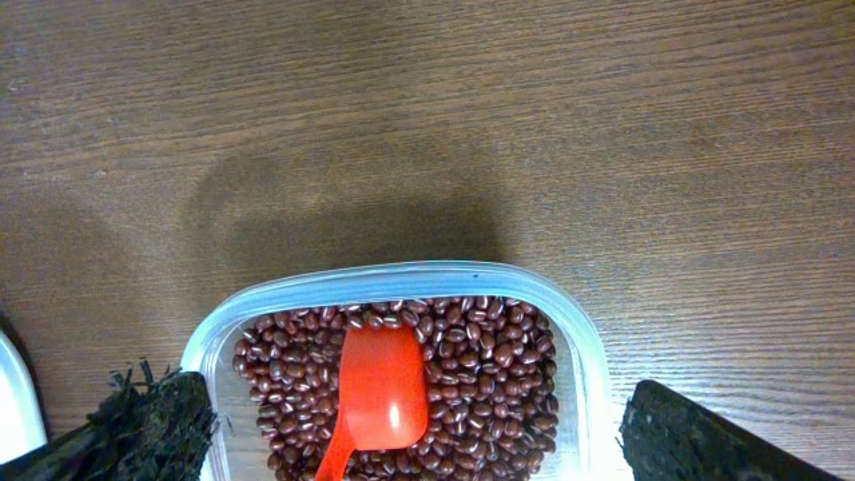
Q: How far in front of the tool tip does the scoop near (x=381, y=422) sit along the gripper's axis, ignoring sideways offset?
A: About 0.052 m.
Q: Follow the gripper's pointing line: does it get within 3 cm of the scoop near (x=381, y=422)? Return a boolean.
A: False
